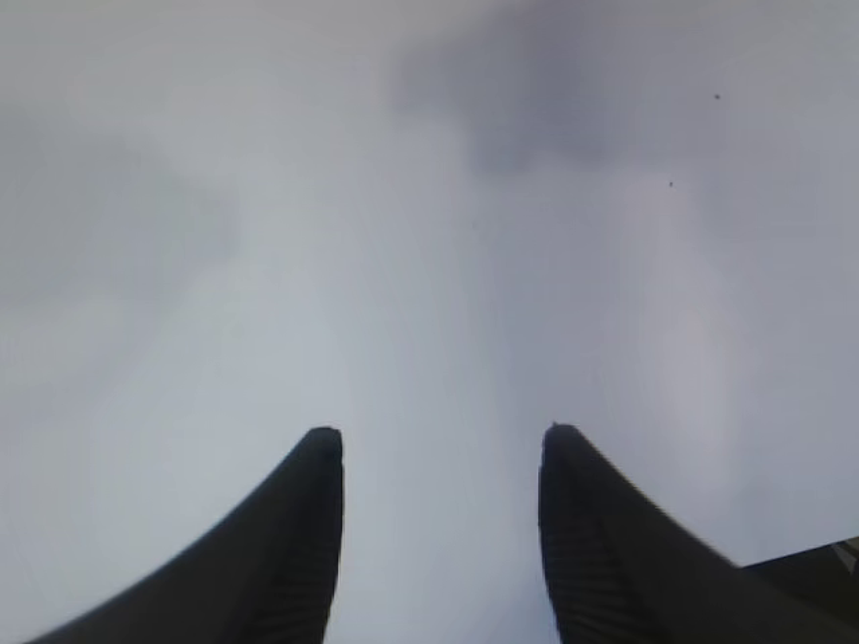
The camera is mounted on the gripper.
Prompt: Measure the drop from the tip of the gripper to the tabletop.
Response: The tips are 16.0 cm up.

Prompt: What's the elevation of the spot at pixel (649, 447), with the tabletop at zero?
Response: Its height is 0.0 cm.

